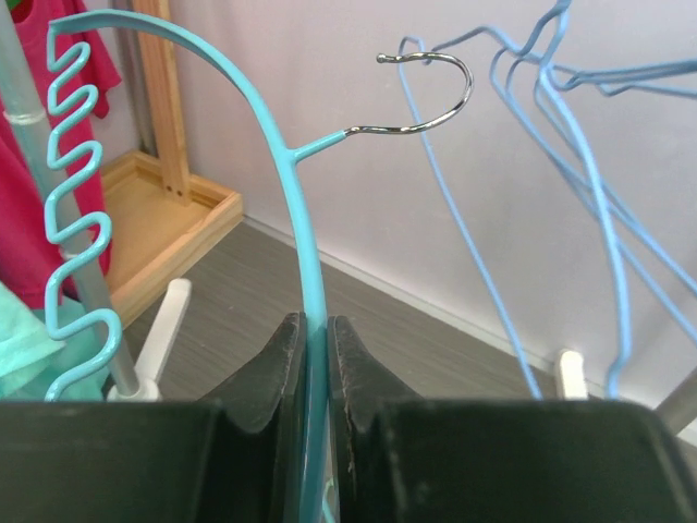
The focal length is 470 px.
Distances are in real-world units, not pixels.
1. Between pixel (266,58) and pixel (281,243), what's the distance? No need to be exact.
28 centimetres
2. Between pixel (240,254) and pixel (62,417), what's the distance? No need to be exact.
72 centimetres
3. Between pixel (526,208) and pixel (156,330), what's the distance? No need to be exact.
48 centimetres
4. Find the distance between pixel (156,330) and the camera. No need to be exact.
60 centimetres
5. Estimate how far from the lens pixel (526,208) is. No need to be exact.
57 centimetres
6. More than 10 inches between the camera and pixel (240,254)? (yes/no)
yes
